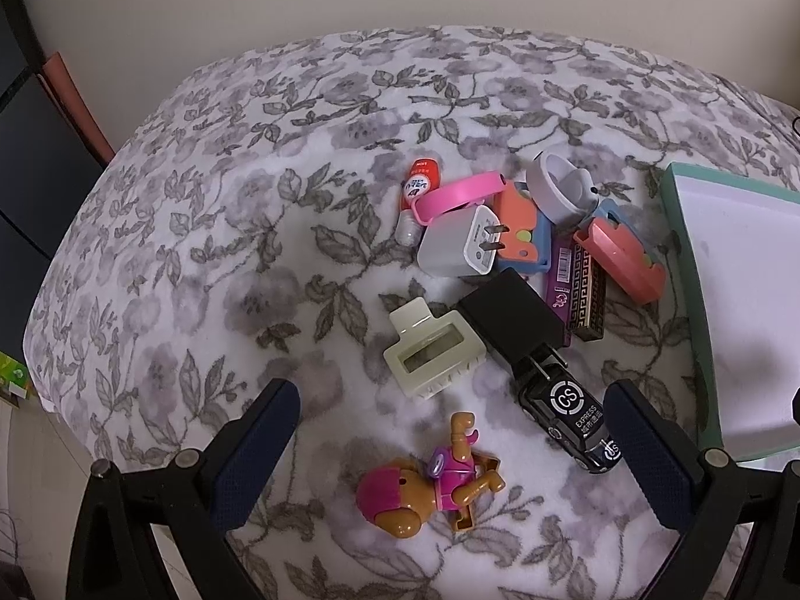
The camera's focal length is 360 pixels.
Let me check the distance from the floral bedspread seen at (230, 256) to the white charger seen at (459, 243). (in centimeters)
Approximately 20.6 centimeters.

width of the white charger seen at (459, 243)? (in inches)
Approximately 1.9 inches.

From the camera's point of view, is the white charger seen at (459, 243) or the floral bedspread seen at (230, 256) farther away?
The floral bedspread.

